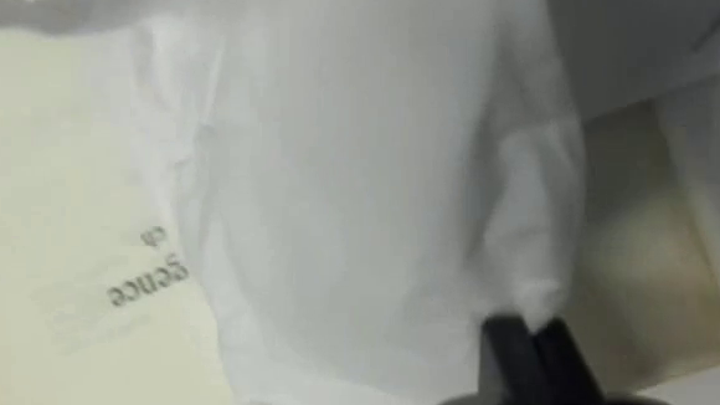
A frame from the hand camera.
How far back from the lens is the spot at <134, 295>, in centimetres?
22.2 centimetres
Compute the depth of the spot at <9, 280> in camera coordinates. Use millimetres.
227 millimetres
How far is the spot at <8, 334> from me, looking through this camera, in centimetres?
23.0 centimetres
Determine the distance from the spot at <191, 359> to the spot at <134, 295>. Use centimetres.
2.1 centimetres
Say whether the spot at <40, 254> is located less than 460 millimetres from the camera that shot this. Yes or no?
yes
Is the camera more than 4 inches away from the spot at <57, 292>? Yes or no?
yes
